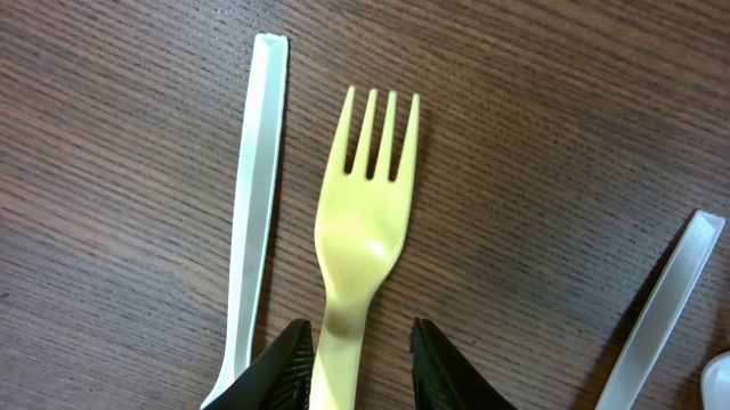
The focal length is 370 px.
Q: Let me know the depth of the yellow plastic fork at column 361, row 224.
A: 10.6 cm
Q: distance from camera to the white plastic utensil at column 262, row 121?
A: 10.4 cm
